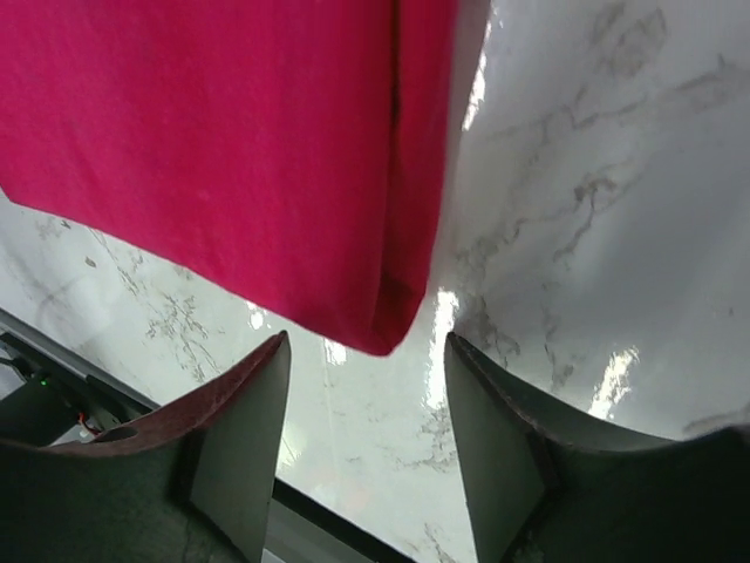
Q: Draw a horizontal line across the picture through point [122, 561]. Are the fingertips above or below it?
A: above
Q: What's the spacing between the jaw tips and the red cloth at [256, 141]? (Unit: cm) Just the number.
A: 7
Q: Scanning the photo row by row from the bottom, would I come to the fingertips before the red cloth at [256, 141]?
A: yes
